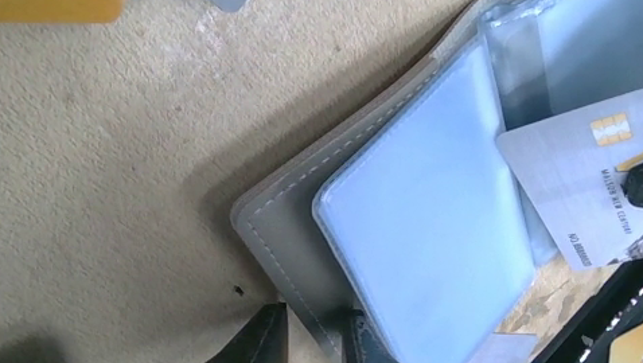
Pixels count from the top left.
Looking at this photo, would you say the surface at (615,16) is nearer to the camera than the surface at (468,320)?
A: Yes
B: No
A
Depth estimate for the surface at (466,206), please.
A: 212 millimeters
B: 151 millimeters
B
whether the surface at (389,85) is farther from the viewer than the surface at (642,312)
A: Yes
B: No
B
Along the viewing direction, how far away is the surface at (229,162)?
A: 65 millimeters
B: 510 millimeters
C: 130 millimeters
D: 257 millimeters
C
What's the as-the-crow-flies distance from the surface at (468,320) to the surface at (466,206)?
A: 22 millimeters
B: 39 millimeters
B
What distance is there between the surface at (615,16) and the surface at (498,280)?
A: 79 millimeters
B: 333 millimeters
C: 206 millimeters
D: 128 millimeters
A
